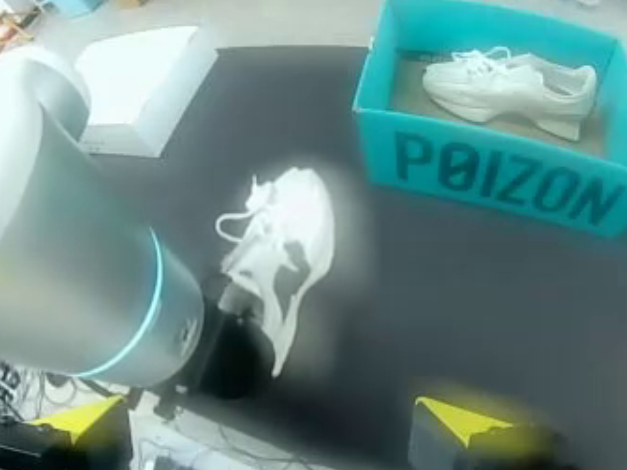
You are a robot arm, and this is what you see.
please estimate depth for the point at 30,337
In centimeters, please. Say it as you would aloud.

Eleven centimetres

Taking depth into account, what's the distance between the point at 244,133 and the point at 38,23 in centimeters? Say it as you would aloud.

Four hundred seventy-nine centimetres

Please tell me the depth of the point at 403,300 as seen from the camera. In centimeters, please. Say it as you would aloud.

Fifty centimetres

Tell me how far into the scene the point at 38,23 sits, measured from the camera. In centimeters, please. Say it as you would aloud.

Three hundred forty centimetres

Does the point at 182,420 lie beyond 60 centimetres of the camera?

Yes

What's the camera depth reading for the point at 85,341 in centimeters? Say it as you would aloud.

Thirteen centimetres

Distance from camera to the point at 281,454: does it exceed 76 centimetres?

Yes

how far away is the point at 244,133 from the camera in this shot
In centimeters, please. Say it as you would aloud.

Sixty-eight centimetres

